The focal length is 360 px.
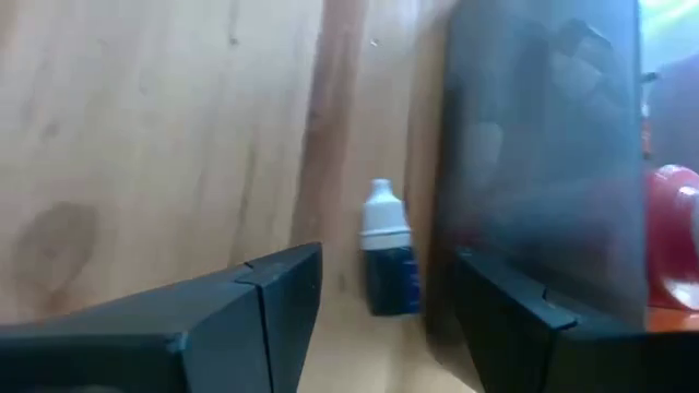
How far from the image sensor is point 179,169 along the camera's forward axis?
111 mm

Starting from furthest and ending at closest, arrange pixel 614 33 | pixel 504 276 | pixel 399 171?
pixel 399 171, pixel 614 33, pixel 504 276

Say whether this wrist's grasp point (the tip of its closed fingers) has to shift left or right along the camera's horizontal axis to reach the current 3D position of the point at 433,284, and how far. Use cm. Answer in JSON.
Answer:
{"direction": "right", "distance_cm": 2.1}

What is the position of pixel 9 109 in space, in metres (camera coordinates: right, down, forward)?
(-0.094, -0.024, 0.096)

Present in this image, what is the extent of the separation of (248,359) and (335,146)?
92 millimetres

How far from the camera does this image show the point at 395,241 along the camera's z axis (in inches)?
5.02

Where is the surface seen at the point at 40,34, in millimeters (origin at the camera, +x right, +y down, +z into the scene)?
(-90, -47, 101)

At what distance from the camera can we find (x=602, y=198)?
0.314 ft

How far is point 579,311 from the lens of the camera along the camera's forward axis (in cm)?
6.5

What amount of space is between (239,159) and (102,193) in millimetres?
40

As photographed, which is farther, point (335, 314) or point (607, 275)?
point (335, 314)

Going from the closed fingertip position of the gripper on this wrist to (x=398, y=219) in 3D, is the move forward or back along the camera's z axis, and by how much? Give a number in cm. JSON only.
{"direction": "forward", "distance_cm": 2.2}

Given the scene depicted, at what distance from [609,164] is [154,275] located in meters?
0.14

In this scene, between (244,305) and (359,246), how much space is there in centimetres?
7.5

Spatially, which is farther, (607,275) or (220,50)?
(220,50)

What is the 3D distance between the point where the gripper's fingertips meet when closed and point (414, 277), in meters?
0.02

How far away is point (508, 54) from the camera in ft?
0.44

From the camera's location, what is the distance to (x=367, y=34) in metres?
0.15

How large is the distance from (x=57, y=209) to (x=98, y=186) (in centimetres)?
1.2

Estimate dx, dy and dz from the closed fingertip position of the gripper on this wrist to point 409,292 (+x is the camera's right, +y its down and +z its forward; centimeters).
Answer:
(0.8, 1.4, 1.6)

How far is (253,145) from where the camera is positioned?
122mm

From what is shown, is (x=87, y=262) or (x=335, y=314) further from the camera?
(x=335, y=314)

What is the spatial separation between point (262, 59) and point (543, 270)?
11.5cm

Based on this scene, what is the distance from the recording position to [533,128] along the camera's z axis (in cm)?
11.8

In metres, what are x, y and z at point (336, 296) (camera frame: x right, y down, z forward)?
(-0.006, 0.035, 0.128)

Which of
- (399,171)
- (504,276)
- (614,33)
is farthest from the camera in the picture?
(399,171)

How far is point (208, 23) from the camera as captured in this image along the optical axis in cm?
12.0
